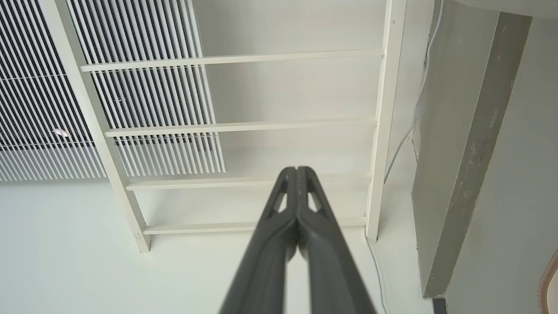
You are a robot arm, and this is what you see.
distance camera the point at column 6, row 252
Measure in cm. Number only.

114.5

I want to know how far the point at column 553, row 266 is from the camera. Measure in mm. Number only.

370

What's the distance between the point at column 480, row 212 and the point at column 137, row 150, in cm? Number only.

104.7

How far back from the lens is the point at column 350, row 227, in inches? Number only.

41.1

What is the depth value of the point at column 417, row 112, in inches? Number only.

38.2

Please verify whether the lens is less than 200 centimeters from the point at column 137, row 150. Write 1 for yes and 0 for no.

1

